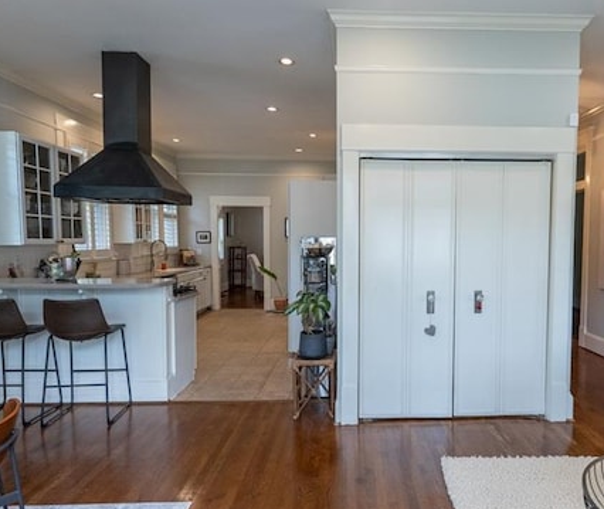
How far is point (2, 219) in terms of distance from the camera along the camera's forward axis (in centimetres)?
469

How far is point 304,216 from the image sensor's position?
5.51 metres

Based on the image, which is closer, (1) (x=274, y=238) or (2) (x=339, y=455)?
(2) (x=339, y=455)

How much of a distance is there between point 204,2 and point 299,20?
69 centimetres

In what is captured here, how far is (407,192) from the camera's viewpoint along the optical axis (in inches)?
135

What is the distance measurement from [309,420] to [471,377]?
137cm

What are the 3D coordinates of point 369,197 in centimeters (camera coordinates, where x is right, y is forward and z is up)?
(54, 346, 44)

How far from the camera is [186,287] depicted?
4.79 meters

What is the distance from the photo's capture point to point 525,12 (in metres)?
3.13

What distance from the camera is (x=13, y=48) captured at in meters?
4.34

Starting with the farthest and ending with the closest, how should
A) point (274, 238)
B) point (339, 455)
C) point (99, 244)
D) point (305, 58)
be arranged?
point (274, 238)
point (99, 244)
point (305, 58)
point (339, 455)

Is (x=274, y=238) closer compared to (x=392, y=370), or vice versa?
(x=392, y=370)

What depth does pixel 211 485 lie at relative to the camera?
2.75m

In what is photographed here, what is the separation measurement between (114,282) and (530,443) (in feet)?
11.8

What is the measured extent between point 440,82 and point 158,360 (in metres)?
3.39

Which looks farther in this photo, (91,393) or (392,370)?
(91,393)

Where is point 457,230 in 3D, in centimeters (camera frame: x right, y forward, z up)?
(124, 343, 19)

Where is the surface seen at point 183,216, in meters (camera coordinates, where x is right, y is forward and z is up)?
(-2.31, 9.30, 0.76)

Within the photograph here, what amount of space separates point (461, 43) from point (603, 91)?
2.58m

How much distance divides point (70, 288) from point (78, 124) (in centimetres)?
300

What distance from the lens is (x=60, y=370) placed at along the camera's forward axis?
425 cm

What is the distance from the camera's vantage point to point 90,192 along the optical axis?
158 inches

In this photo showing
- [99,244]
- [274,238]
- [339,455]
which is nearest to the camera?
[339,455]
